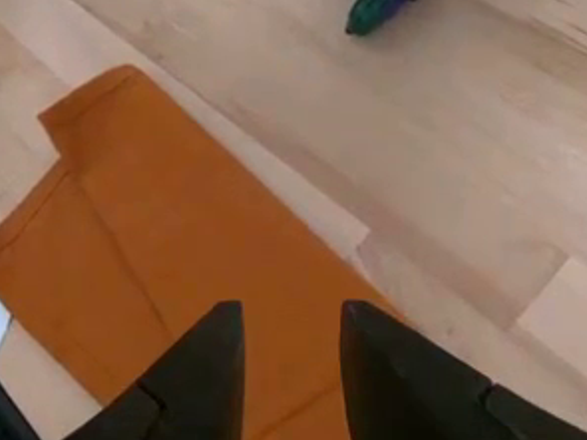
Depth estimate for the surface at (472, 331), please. 30.3 cm.
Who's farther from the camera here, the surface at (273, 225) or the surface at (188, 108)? The surface at (188, 108).
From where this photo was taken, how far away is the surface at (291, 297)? 32.0 cm.
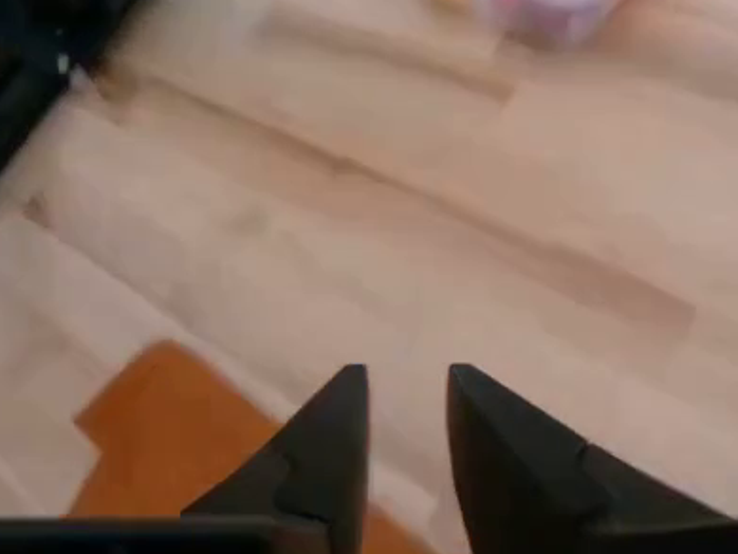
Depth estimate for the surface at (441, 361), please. 32.0 cm.
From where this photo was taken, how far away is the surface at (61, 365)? 39.3 cm.
